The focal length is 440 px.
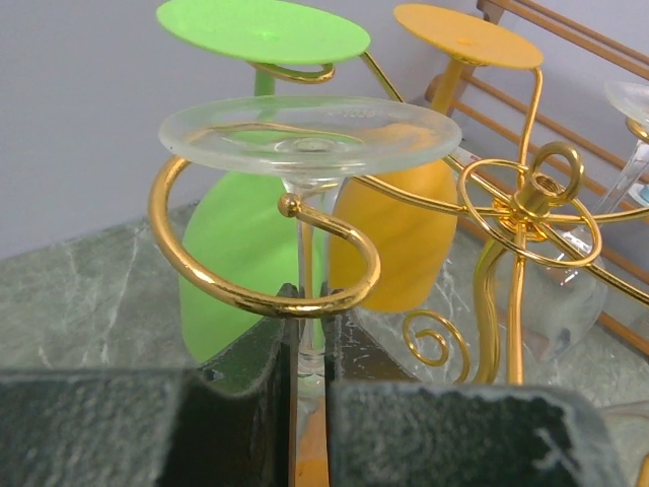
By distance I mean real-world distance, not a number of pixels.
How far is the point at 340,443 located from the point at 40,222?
20.38 inches

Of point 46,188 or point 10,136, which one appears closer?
point 10,136

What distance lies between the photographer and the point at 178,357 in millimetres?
422

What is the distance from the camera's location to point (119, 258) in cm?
48.6

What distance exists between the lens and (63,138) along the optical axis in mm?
418

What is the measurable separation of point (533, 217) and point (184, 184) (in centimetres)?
47.3

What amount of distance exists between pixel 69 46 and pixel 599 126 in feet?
2.683

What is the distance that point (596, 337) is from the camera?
594 mm

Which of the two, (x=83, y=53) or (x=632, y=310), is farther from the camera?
(x=632, y=310)

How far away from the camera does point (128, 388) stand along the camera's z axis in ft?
0.115

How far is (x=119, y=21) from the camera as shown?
1.247 feet

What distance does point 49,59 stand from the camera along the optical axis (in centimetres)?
36.5

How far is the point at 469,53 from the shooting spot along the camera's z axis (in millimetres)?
192

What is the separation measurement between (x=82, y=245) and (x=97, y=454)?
51.7cm

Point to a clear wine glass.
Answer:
[309, 135]

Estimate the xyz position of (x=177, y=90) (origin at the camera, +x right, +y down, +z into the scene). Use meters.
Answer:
(-0.152, -0.159, 0.460)

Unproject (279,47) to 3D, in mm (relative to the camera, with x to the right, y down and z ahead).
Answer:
(-16, -70, 157)

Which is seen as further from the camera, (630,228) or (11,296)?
(630,228)
